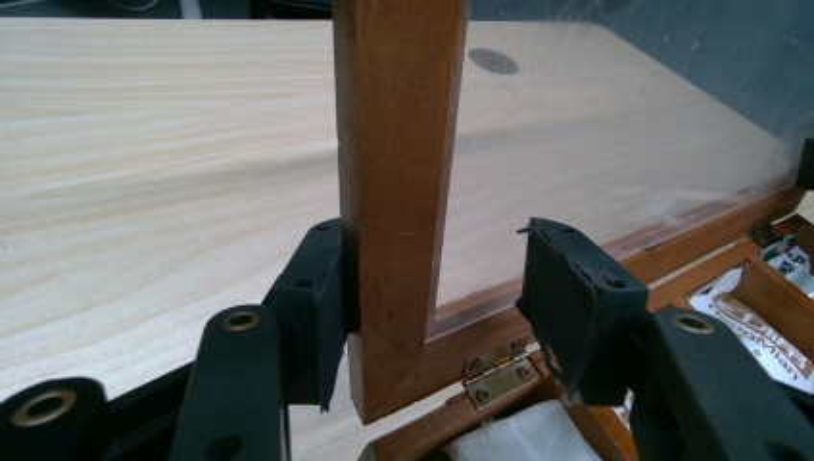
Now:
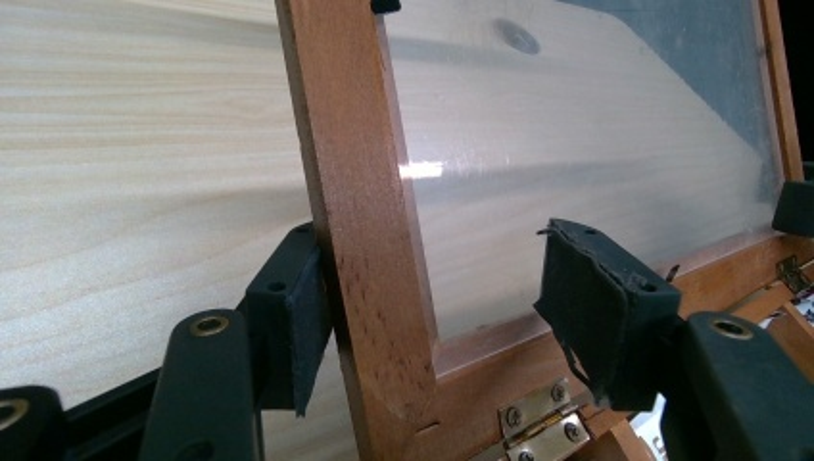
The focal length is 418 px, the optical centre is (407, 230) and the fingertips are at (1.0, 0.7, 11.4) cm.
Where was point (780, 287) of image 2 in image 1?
[747, 242]
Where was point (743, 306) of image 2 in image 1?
[707, 262]
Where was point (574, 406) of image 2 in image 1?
[527, 353]
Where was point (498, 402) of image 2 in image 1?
[468, 357]
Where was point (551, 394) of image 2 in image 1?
[511, 347]
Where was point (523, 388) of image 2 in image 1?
[491, 346]
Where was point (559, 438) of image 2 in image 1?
[512, 377]
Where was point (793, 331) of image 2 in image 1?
[762, 279]
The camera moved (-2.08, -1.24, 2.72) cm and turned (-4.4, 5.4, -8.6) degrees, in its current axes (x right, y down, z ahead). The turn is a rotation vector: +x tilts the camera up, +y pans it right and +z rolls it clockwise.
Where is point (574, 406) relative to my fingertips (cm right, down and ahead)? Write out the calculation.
Match in image 1: (527, 353)
Lens distortion: small
With the camera's turn undone = (527, 353) rotated by (4.4, -5.4, 8.6) degrees = (467, 330)
Disparity in x = 467 - 574 = -107 px
Pixels from centre = 467 - 407 = 60 px
Depth = (focal length · move right - pixels from centre · move ahead) / disparity = (418 · (-2.08) - 60 · 2.72) / (-107) = (-869.44 - 163.2) / (-107) = -1032.64 / (-107) = 9.7 cm
Right of the camera = (x - centre x) · depth / focal length = (574 - 407) · 9.7 / 418 = 3.9 cm
Down from the camera = (y - centre y) · depth / focal length = (406 - 230) · 9.7 / 418 = 4.1 cm
Offset = (right, down, depth) - fingertips = (3.9, 4.1, 9.7) - (1.0, 0.7, 11.4) = (2.9, 3.4, -1.7) cm
Between the fingers? no
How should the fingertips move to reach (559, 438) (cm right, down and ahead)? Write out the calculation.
Match in image 1: (512, 377)
Lens distortion: small
With the camera's turn undone = (512, 377) rotated by (4.4, -5.4, 8.6) degrees = (449, 350)
Disparity in x = 449 - 559 = -110 px
Pixels from centre = 449 - 407 = 42 px
Depth = (focal length · move right - pixels from centre · move ahead) / disparity = (418 · (-2.08) - 42 · 2.72) / (-110) = (-869.44 - 114.24) / (-110) = -983.68 / (-110) = 8.9 cm
Right of the camera = (x - centre x) · depth / focal length = (559 - 407) · 8.9 / 418 = 3.2 cm
Down from the camera = (y - centre y) · depth / focal length = (438 - 230) · 8.9 / 418 = 4.4 cm
Offset = (right, down, depth) - fingertips = (3.2, 4.4, 8.9) - (1.0, 0.7, 11.4) = (2.2, 3.7, -2.5) cm
Between the fingers? no
